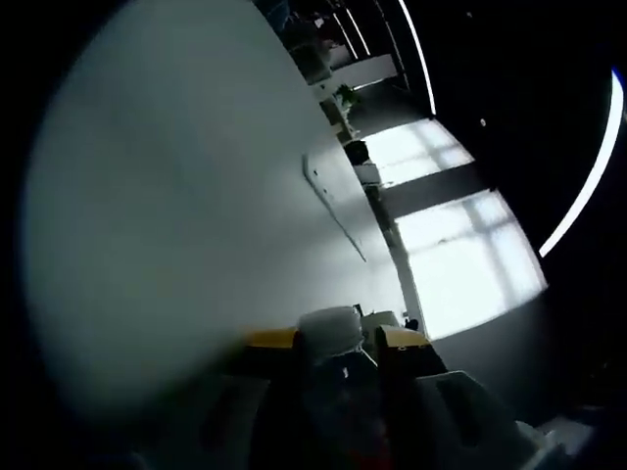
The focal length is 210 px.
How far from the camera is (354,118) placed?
4.47m

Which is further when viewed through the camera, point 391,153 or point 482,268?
point 391,153

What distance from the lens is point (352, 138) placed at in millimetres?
3003

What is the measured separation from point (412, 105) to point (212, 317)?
221.12 inches

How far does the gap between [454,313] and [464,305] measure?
16.5 cm

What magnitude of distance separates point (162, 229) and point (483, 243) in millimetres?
3013

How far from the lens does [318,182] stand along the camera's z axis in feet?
1.11

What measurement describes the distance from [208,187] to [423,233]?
9.543ft

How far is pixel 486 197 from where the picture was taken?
8.237 feet

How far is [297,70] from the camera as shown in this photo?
0.53m

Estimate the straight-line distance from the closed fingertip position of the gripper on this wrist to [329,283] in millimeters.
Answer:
122

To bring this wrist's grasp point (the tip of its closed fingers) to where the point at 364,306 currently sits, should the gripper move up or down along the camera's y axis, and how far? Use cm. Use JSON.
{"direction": "down", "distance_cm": 7.1}

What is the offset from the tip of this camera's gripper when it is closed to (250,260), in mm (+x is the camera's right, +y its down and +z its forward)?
(-52, -38, 5)

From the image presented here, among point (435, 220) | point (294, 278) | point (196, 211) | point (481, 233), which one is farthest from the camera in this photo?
point (435, 220)

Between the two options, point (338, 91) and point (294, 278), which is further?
point (338, 91)

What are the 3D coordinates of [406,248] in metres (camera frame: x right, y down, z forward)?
(0.986, 0.088, 2.698)

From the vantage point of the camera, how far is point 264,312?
0.12m

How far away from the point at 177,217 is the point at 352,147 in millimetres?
2501

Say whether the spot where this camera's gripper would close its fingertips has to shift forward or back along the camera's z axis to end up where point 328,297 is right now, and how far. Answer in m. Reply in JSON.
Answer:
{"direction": "forward", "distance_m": 0.106}

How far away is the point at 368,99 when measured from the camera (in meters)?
4.61

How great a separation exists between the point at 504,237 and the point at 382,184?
214.5 cm

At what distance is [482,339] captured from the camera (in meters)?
1.70

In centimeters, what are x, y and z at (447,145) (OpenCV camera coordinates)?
(219.7, -186.0, 325.5)

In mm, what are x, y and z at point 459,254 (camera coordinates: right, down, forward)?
(1645, 161, 2337)

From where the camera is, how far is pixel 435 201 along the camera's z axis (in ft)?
9.17

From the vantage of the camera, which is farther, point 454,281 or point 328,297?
point 454,281

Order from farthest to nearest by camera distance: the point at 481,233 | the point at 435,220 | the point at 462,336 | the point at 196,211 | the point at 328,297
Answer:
the point at 435,220
the point at 481,233
the point at 462,336
the point at 328,297
the point at 196,211
